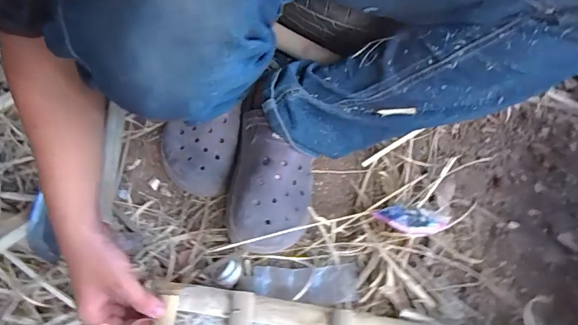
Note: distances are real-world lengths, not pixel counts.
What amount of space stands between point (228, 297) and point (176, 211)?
17.2 centimetres

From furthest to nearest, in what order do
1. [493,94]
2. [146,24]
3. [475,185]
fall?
[475,185]
[493,94]
[146,24]

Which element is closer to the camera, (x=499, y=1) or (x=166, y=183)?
(x=499, y=1)

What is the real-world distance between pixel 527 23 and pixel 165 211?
1.601 feet

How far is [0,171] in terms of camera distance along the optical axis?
55.5cm

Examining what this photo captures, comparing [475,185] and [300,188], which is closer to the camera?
[300,188]

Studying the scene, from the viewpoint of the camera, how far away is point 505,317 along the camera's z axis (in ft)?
1.633

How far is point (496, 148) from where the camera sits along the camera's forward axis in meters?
0.598

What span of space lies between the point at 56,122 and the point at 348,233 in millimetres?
376

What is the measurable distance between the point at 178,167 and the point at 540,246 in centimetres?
49.1

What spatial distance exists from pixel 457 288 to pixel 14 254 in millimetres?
541

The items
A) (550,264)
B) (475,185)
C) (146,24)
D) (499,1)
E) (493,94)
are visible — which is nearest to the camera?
(146,24)

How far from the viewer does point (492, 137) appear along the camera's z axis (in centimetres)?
60.6

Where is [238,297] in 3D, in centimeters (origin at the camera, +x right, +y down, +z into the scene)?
(-5.6, 14.6, 44.0)

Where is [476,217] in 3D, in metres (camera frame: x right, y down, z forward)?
(0.248, 0.072, 0.544)

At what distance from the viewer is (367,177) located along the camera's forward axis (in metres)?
0.582

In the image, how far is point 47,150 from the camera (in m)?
0.364

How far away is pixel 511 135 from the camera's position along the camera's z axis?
0.606 meters

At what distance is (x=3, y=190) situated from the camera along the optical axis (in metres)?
0.539

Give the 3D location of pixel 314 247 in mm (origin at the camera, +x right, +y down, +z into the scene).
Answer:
(32, 112, 539)

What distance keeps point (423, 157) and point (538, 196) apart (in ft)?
0.515

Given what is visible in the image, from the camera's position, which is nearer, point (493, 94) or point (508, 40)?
point (508, 40)

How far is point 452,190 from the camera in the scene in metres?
0.564
